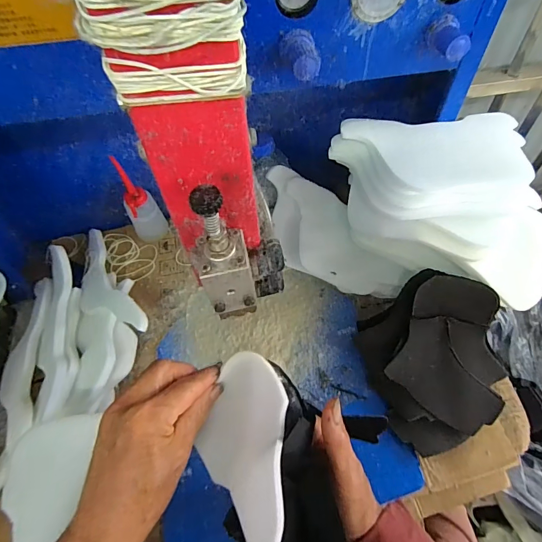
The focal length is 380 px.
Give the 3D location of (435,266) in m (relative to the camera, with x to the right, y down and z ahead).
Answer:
(0.215, -0.008, 0.479)

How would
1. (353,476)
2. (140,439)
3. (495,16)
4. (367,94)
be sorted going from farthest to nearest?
(367,94)
(495,16)
(353,476)
(140,439)

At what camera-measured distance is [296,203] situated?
565 millimetres

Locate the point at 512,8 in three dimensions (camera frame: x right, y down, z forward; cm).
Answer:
(38.3, -41.6, 53.0)

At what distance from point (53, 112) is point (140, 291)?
11.96 inches

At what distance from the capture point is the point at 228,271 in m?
0.26

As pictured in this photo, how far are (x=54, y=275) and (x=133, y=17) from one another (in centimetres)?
52.2

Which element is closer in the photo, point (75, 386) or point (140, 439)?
point (140, 439)

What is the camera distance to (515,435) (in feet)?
1.63

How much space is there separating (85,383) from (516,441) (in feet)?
1.81

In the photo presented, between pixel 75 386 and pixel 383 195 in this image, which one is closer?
pixel 383 195

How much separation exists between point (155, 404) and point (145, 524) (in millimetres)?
73

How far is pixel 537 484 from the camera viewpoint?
67.8 centimetres

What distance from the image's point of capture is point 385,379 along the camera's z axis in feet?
1.65

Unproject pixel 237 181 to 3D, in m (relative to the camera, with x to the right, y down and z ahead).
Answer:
(-0.021, -0.059, 0.237)

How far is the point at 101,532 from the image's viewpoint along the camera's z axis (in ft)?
0.89

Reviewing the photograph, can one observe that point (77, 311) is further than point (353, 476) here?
Yes

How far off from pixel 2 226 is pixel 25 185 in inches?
2.77

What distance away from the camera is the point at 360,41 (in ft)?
1.19

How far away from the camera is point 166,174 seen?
0.22 meters

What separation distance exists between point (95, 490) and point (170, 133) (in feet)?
0.81

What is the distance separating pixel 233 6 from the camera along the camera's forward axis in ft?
0.48

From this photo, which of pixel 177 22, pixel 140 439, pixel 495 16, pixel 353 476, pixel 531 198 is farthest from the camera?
pixel 531 198
